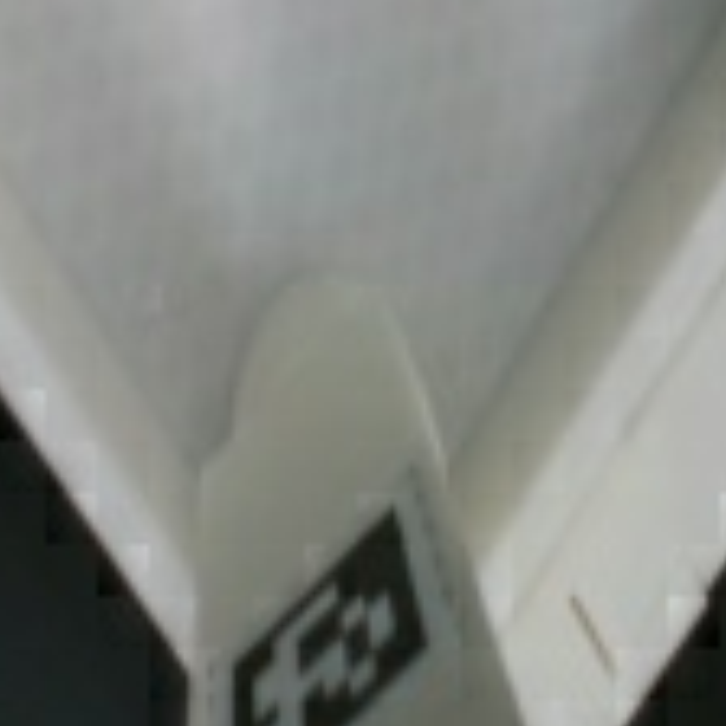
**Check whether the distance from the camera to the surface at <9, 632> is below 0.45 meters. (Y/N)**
Y.

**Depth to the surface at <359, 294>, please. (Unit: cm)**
17 centimeters.

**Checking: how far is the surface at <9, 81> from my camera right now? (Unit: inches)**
6 inches.

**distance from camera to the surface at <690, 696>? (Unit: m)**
0.20 meters.

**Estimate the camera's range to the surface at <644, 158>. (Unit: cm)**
18 centimeters.

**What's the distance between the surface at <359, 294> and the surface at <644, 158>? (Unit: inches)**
2 inches.

